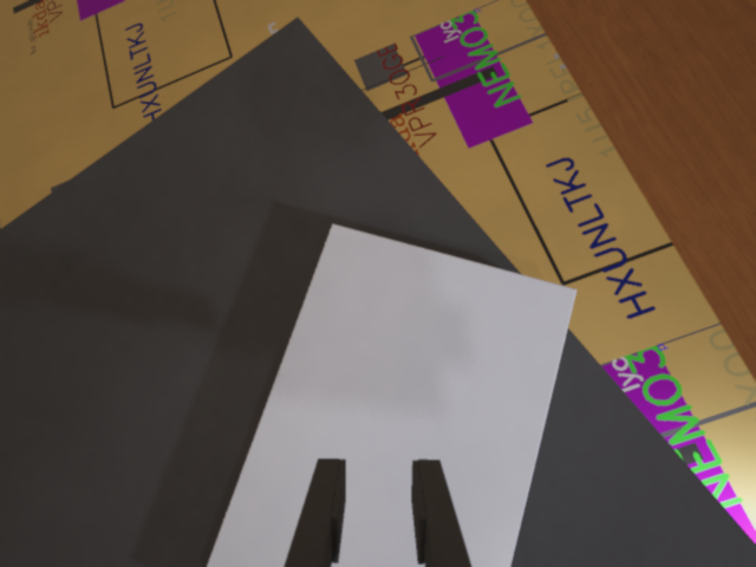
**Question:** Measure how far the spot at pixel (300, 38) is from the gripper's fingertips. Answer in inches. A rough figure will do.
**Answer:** 12 in.

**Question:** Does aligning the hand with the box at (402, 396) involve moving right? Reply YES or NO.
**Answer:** YES.

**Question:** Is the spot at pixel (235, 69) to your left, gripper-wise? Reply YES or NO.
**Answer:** YES.

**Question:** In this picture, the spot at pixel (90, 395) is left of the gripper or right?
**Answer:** Left.

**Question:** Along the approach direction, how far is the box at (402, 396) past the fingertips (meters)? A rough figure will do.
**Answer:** 0.06 m.

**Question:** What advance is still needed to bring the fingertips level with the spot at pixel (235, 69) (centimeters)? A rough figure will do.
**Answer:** 21 cm.

